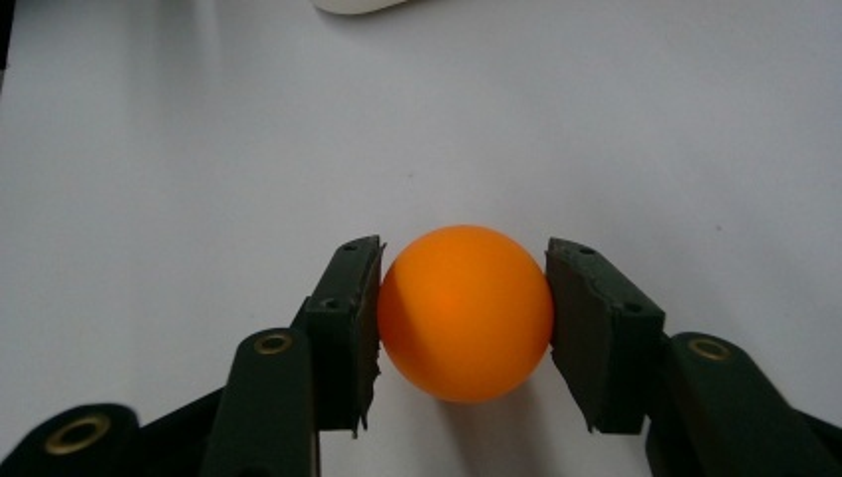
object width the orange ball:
3 cm
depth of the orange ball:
7 cm
